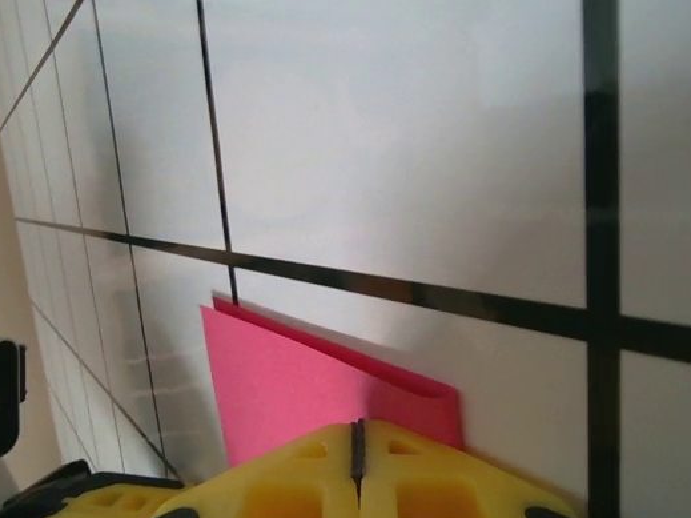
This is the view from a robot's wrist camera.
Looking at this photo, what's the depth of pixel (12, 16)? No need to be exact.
roughly 37 cm
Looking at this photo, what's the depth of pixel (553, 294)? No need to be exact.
roughly 6 cm
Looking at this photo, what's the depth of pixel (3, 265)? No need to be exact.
roughly 65 cm
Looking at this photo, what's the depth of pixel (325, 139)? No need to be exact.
roughly 9 cm
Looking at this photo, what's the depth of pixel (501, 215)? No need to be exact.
roughly 7 cm
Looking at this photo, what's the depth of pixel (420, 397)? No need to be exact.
roughly 8 cm
